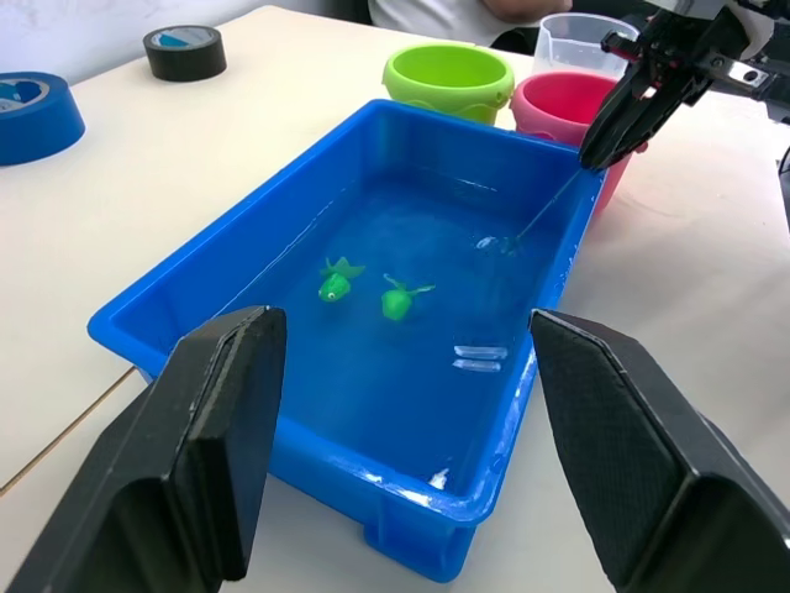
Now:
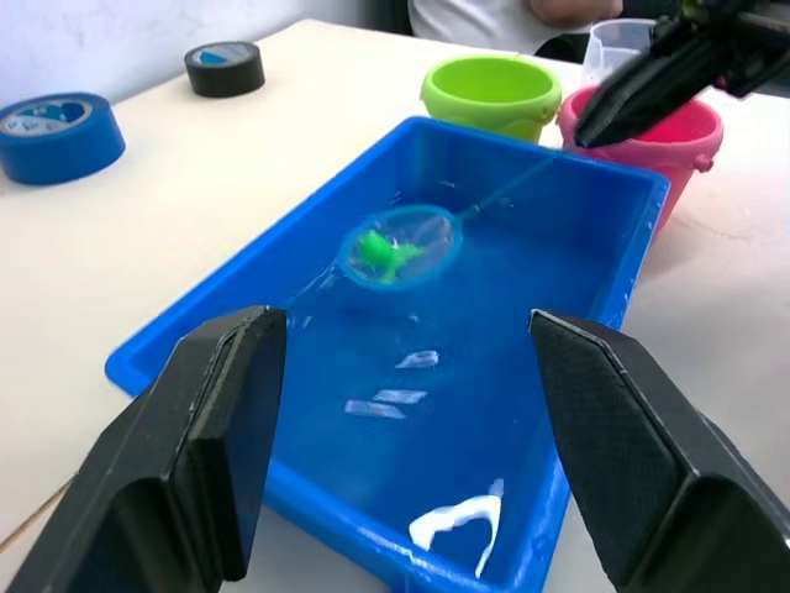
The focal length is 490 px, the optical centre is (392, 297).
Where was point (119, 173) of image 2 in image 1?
[79, 154]
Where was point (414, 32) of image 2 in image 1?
[373, 22]
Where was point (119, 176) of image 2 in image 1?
[79, 157]
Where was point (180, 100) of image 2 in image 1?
[141, 83]
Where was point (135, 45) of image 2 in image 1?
[90, 25]
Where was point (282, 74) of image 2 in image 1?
[244, 60]
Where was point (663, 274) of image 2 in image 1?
[606, 247]
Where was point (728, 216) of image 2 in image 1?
[664, 196]
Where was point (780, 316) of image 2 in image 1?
[705, 282]
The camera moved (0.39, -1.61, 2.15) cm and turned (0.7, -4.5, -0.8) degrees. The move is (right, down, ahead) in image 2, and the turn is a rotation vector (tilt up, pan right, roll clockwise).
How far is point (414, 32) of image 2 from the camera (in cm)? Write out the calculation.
Match in image 1: (373, 22)
Lens distortion: small
Without the rotation = (373, 22) rotated by (-0.7, 4.5, 0.8) degrees = (415, 30)
Parallax in y = 30 - 32 = -2 px, too small to triangulate
Depth: about 94.9 cm
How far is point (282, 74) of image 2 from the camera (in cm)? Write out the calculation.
Match in image 1: (244, 60)
Lens distortion: small
Without the rotation = (244, 60) rotated by (-0.7, 4.5, 0.8) degrees = (289, 70)
Parallax in x = 289 - 282 = 7 px, too small to triangulate
Depth: about 64.6 cm
